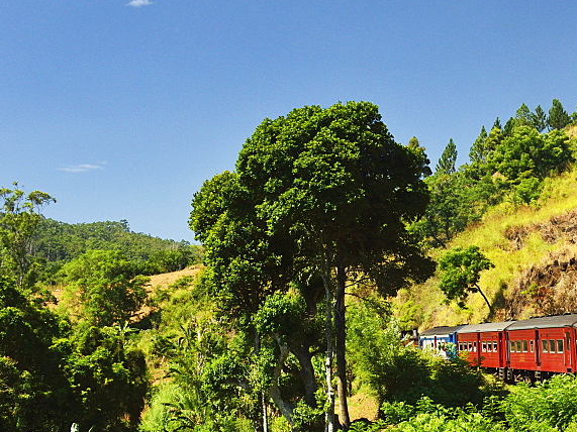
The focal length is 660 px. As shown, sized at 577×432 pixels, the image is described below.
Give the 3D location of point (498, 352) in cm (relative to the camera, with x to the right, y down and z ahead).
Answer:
(912, 593, 2855)

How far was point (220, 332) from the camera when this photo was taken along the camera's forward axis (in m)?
30.2

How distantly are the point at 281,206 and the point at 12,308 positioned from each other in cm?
1175

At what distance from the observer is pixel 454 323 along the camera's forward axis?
44.1 meters

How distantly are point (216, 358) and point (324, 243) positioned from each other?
5.99m

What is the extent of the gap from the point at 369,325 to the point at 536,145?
139ft

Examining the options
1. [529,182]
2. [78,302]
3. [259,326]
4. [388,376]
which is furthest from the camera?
[78,302]

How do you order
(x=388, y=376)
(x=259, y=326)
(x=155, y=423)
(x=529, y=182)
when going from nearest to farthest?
(x=259, y=326) < (x=388, y=376) < (x=155, y=423) < (x=529, y=182)

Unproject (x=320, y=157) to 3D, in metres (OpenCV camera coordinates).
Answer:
(0.93, -1.66, 18.84)

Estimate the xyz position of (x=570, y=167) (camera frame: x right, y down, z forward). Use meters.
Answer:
(24.81, -4.31, 57.96)

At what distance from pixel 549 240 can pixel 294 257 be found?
86.1 ft

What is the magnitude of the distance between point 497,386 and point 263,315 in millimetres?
11044

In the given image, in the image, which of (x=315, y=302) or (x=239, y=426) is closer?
(x=315, y=302)

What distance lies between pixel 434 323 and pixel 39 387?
29.2m

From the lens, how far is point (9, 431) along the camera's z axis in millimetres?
22527

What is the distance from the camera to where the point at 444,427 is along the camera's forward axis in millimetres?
13088

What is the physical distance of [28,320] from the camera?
25.7m

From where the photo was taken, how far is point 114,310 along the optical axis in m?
62.1

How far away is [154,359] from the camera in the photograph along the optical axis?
5124cm

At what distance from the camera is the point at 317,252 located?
20.8 meters

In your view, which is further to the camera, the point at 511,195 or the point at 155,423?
the point at 511,195

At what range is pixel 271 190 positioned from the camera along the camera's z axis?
776 inches

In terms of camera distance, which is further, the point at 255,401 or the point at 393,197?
the point at 255,401
